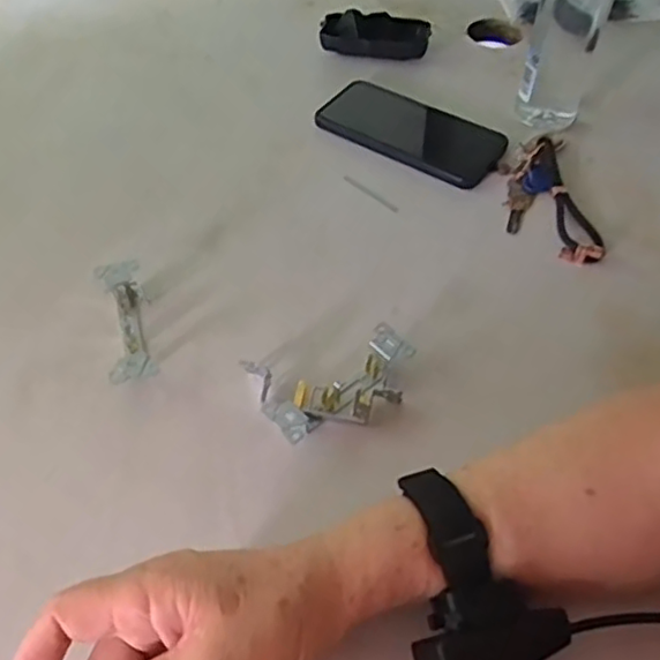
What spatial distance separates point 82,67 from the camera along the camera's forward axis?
694 millimetres

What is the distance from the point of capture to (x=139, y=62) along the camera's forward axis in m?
0.709

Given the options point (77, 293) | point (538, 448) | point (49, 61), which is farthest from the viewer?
point (49, 61)

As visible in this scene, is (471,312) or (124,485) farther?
(471,312)

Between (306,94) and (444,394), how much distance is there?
13.91 inches

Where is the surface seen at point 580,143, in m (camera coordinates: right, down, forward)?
(0.233, -0.174, 0.645)

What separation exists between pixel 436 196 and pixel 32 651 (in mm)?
443

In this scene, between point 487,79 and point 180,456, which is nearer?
point 180,456

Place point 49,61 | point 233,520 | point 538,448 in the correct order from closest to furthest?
1. point 538,448
2. point 233,520
3. point 49,61

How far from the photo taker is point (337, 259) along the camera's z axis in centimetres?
53.3

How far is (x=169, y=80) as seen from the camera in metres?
0.699

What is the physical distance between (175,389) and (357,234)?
19.1 centimetres

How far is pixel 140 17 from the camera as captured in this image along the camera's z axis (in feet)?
2.512

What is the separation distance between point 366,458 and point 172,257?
229mm

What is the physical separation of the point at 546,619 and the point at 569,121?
47.5cm

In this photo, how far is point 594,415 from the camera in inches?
14.55

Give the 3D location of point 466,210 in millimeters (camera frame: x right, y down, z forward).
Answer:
(113, -100, 576)

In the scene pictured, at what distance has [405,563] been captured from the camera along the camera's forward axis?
0.328 m

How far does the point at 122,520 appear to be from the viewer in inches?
16.19

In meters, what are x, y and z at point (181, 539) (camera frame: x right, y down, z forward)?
(-0.086, 0.121, 0.404)

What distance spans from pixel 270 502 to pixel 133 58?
52.1 cm

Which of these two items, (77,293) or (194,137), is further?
(194,137)

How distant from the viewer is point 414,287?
52.5 cm
